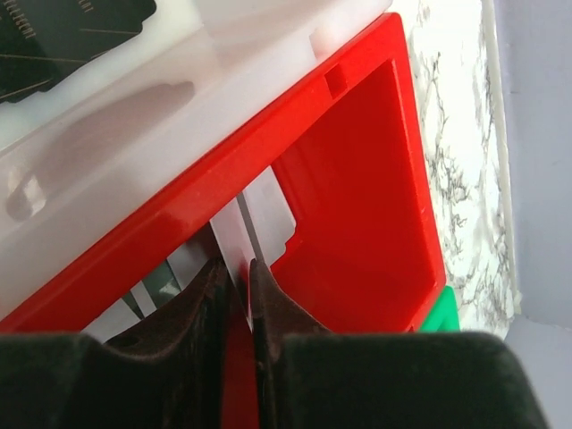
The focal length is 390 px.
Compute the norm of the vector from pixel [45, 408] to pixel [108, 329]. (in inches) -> Around 5.1 in.
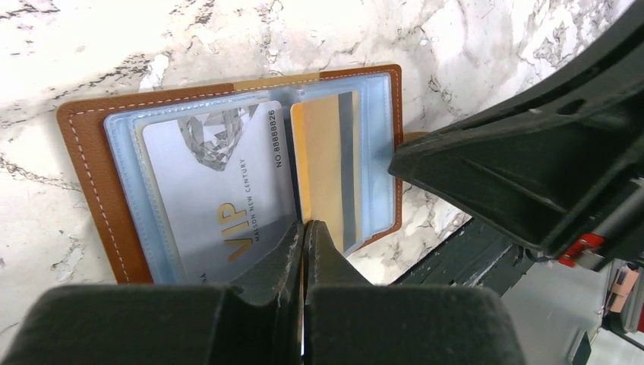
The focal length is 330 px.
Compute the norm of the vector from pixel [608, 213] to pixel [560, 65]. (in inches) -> Around 10.8 in.
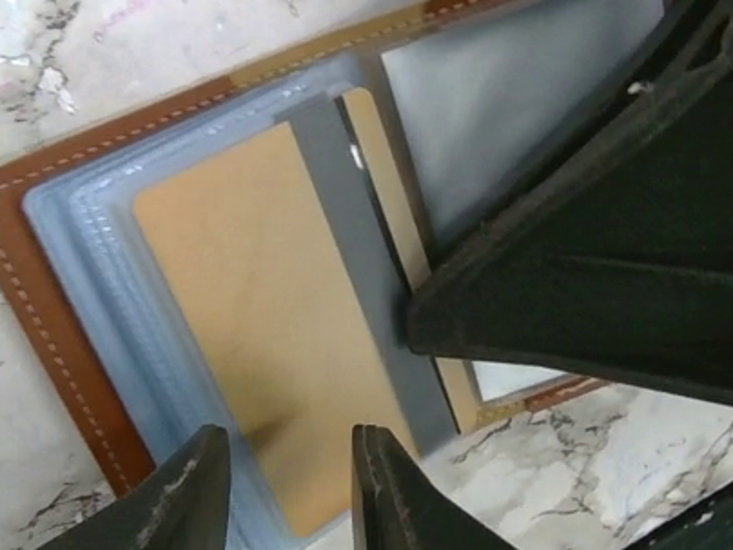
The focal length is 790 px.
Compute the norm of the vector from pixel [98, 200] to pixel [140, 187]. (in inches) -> Around 0.3 in.
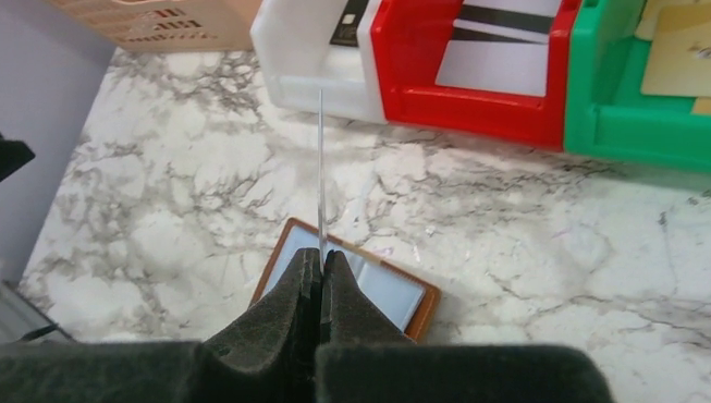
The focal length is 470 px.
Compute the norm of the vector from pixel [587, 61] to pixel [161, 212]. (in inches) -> Around 16.7 in.
